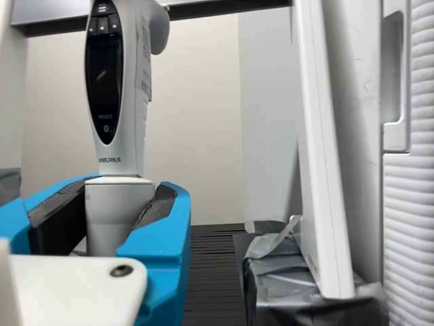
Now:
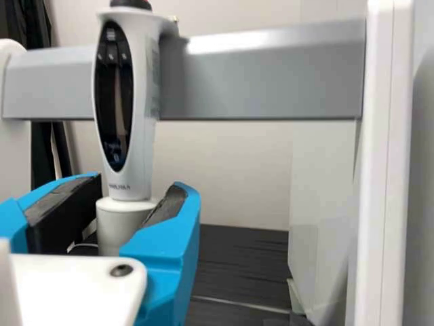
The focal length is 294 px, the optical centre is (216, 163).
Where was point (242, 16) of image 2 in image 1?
[187, 44]
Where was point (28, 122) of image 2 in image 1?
[29, 41]
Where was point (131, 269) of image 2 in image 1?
on the gripper
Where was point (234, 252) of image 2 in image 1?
[194, 243]
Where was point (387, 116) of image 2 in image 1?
out of view
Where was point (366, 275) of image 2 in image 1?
[306, 74]
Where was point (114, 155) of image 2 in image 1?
moved
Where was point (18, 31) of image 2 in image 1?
out of view
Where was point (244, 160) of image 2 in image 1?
[196, 169]
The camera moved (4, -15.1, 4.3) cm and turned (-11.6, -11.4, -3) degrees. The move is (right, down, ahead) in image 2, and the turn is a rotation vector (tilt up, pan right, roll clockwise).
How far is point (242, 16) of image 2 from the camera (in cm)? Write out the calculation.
Match in image 1: (187, 44)
Lens distortion: small
Corrected for the turn = (187, 44) rotated by (11.6, 11.4, 3) degrees = (255, -33)
Disparity in y = -33 − 16 = -49 px
Pixels from centre = -33 − 163 = -196 px
Depth = (focal length × move down − pixels from centre × move ahead) / disparity = (294 × (-15.1) − (-196) × 4.3) / (-49) = (-4439.4 − (-842.8)) / (-49) = -3596.6 / (-49) = 73.4 cm
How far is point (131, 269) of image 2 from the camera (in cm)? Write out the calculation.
Match in image 1: it moves with the camera, so can't triangulate
Depth ≈ 6.7 cm
